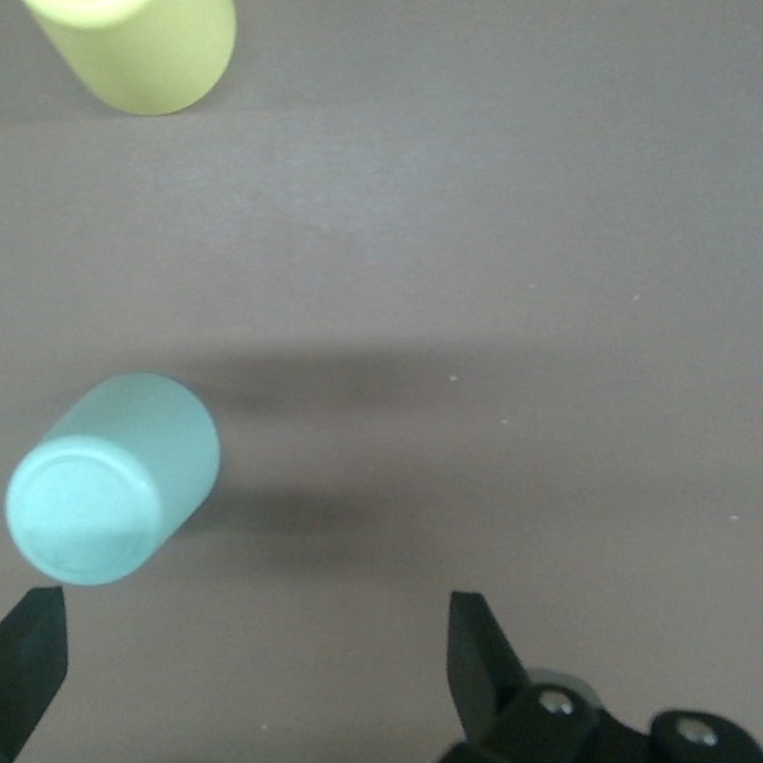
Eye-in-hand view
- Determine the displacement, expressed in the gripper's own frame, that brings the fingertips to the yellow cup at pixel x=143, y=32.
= 4.4 cm left / 16.7 cm up / 7.6 cm forward
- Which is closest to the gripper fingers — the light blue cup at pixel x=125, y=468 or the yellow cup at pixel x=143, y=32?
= light blue cup
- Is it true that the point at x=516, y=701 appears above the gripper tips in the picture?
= no
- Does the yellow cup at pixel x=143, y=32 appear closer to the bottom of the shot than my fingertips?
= no
